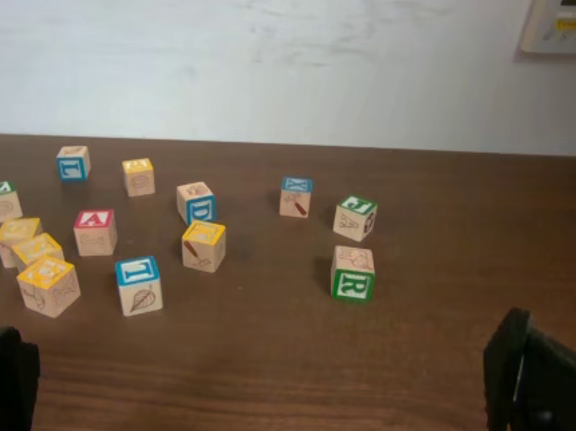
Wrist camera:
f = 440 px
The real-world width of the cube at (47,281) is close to 47 millimetres.
